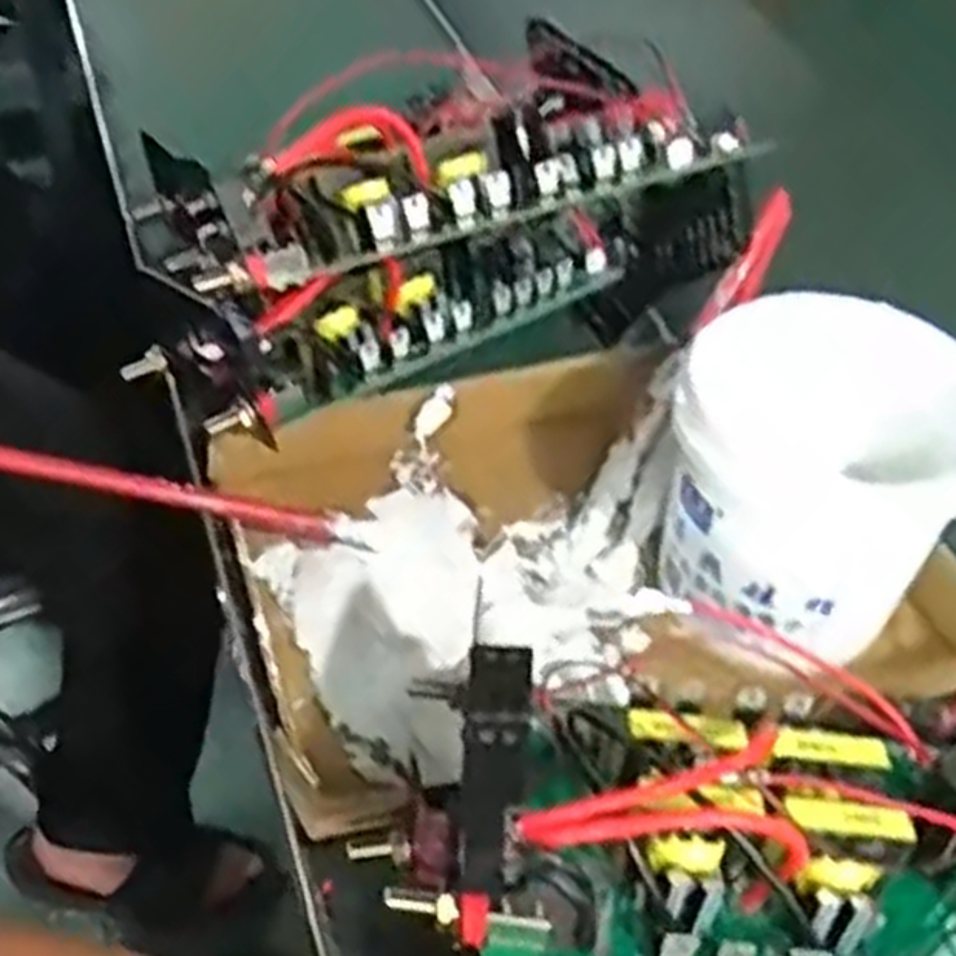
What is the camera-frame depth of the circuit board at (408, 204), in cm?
60.9
